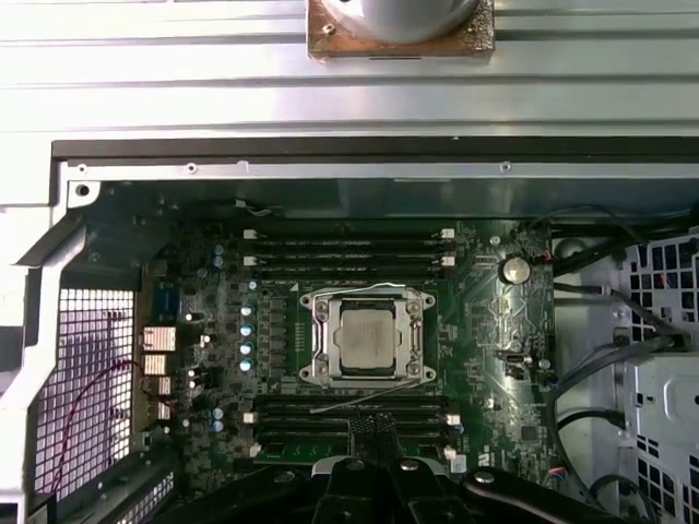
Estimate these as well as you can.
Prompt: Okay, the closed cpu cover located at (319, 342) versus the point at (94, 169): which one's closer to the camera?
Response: the point at (94, 169)

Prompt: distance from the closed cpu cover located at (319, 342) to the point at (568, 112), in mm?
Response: ~280 mm

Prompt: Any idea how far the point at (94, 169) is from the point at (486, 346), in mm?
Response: ~278 mm

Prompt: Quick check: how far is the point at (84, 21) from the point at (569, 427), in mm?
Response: ~527 mm

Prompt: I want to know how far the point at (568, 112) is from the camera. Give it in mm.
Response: ~361 mm

